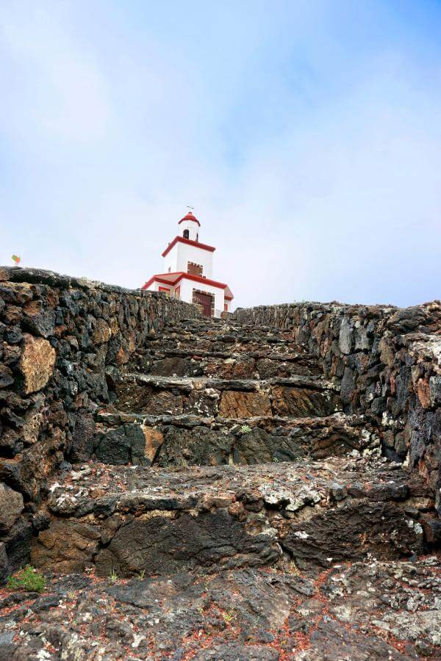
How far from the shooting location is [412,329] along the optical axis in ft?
13.4

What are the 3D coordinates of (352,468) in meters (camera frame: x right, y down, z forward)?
(1.35, 1.42, 3.91)

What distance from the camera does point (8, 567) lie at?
9.00 feet

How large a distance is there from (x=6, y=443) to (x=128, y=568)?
4.44ft

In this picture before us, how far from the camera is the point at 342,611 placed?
8.34ft

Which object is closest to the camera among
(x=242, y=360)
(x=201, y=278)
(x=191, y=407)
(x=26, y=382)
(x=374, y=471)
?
(x=26, y=382)

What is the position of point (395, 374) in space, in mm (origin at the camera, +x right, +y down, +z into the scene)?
(1856, 471, 4039)

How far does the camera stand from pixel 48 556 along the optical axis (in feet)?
9.81

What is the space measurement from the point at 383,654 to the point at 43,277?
3.76 meters

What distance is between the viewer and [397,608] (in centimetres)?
252

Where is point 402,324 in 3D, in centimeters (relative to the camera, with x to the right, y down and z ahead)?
(196, -7, 411)

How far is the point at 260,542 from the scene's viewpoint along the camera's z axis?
314cm

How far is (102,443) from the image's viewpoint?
4141 millimetres

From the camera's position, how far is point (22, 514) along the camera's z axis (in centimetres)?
295

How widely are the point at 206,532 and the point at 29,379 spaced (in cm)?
193

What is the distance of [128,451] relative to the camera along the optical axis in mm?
4172

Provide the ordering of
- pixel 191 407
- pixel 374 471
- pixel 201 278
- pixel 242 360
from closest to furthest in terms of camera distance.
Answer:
pixel 374 471
pixel 191 407
pixel 242 360
pixel 201 278

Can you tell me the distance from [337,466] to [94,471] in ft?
8.17

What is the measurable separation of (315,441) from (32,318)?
3266 mm

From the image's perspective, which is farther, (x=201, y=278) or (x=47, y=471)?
(x=201, y=278)

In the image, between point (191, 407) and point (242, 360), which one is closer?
point (191, 407)

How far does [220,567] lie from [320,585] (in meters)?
0.76

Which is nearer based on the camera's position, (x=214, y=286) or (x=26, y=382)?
(x=26, y=382)
